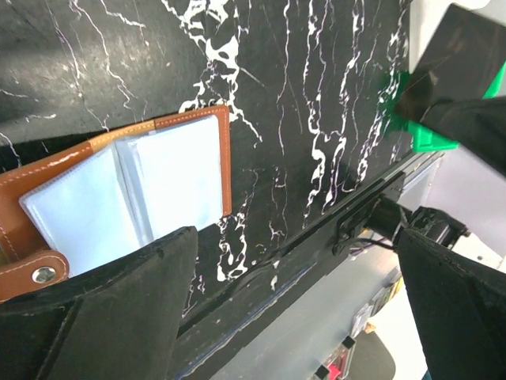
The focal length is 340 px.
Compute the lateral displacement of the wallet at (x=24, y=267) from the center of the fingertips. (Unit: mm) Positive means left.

131

